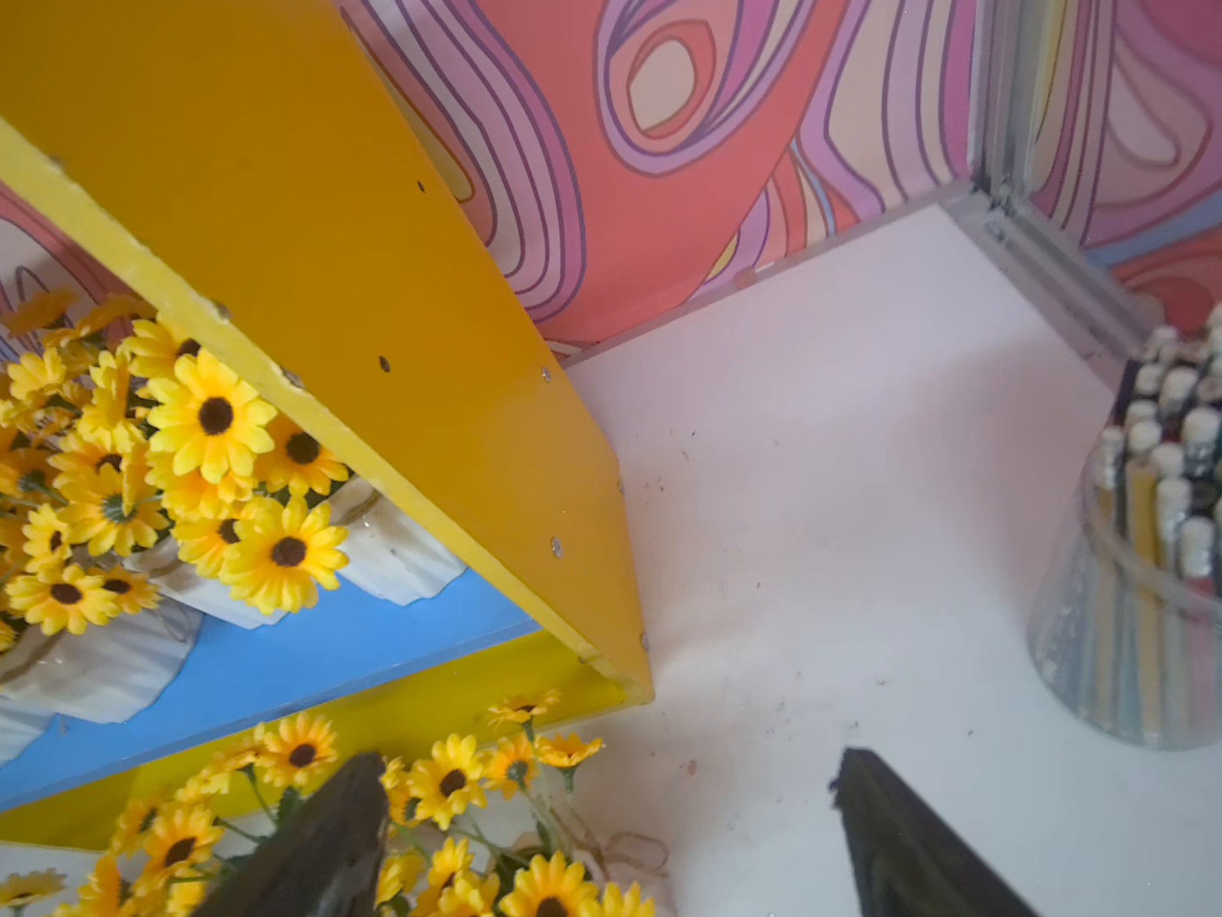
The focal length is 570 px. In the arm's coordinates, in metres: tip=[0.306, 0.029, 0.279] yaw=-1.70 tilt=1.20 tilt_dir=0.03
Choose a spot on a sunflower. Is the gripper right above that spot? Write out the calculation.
Sunflower: at (291, 557)
Where the gripper would land: (821, 914)
Offset right in the picture ≈ -0.136 m
Offset up in the picture ≈ 0.082 m
Picture right, in the arm's axes = (cos(yaw), sin(yaw)) = (cos(-1.70), sin(-1.70)) = (-0.129, -0.992)
Picture up, in the arm's axes = (-sin(yaw), cos(yaw)) = (0.992, -0.129)
Move = offset right × picture right + offset up × picture up = -0.136 × (-0.129, -0.992) + 0.082 × (0.992, -0.129) = (0.099, 0.124) m
New position = tip + move = (0.306, 0.029) + (0.099, 0.124) = (0.405, 0.153) m
Length of the move = √(0.099² + 0.124²) = 0.159 m
Lined up (within 0.02 m)? 0.159 ≥ 0.02, so no
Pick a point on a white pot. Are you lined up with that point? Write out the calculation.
White pot: at (403, 564)
Where the gripper would land: (821, 914)
Offset right in the picture ≈ -0.158 m
Offset up in the picture ≈ 0.125 m
Picture right, in the arm's axes = (cos(yaw), sin(yaw)) = (cos(-1.70), sin(-1.70)) = (-0.129, -0.992)
Picture up, in the arm's axes = (-sin(yaw), cos(yaw)) = (0.992, -0.129)
Move = offset right × picture right + offset up × picture up = -0.158 × (-0.129, -0.992) + 0.125 × (0.992, -0.129) = (0.144, 0.141) m
New position = tip + move = (0.306, 0.029) + (0.144, 0.141) = (0.450, 0.170) m
Length of the move = √(0.144² + 0.141²) = 0.202 m
Lined up (within 0.02 m)? 0.202 ≥ 0.02, so no
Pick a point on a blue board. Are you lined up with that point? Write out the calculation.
Blue board: at (359, 642)
Where the gripper would land: (821, 914)
Offset right in the picture ≈ -0.210 m
Offset up in the picture ≈ 0.108 m
Picture right, in the arm's axes = (cos(yaw), sin(yaw)) = (cos(-1.70), sin(-1.70)) = (-0.129, -0.992)
Picture up, in the arm's axes = (-sin(yaw), cos(yaw)) = (0.992, -0.129)
Move = offset right × picture right + offset up × picture up = -0.210 × (-0.129, -0.992) + 0.108 × (0.992, -0.129) = (0.134, 0.194) m
New position = tip + move = (0.306, 0.029) + (0.134, 0.194) = (0.440, 0.223) m
Length of the move = √(0.134² + 0.194²) = 0.236 m
Lined up (within 0.02 m)? 0.236 ≥ 0.02, so no
